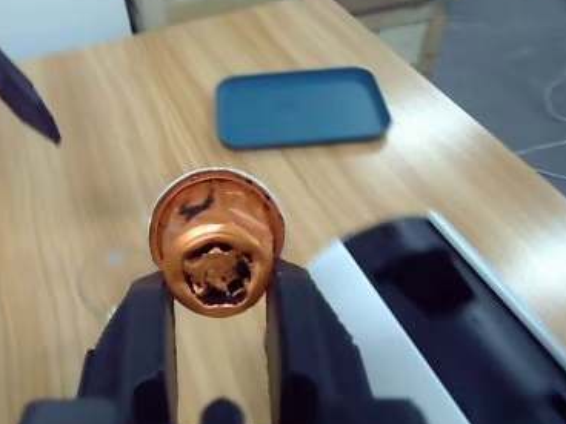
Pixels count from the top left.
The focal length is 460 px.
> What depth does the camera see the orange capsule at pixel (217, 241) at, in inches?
About 4.1 in from the camera.
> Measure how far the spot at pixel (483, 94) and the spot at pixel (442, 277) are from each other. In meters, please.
It comes to 2.178 m.
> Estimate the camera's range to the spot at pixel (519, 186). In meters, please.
Around 0.614 m.
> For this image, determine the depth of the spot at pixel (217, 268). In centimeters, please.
I'd say 10.5 cm.
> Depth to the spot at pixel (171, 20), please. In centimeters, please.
Roughly 113.6 cm from the viewpoint.
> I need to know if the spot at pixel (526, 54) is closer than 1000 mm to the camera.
no
